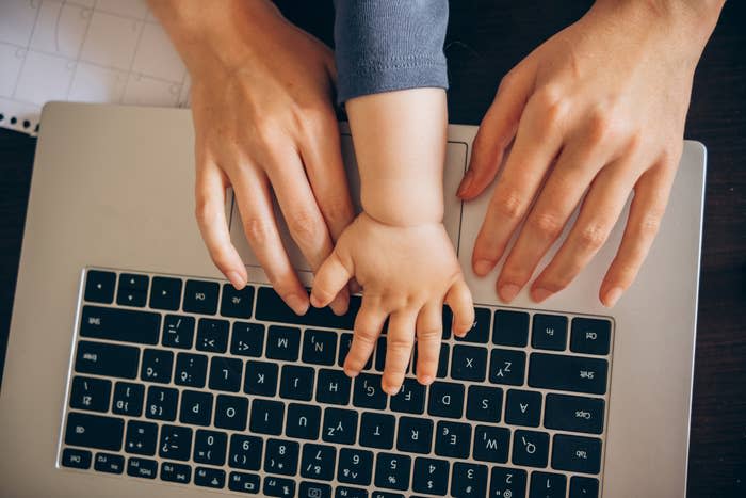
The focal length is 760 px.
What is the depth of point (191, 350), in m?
0.397
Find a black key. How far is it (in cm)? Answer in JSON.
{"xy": [568, 373], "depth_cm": 38.2}
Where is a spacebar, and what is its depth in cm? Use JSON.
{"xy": [311, 316], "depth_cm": 39.3}
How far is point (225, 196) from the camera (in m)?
0.405
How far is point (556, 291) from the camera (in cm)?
38.1
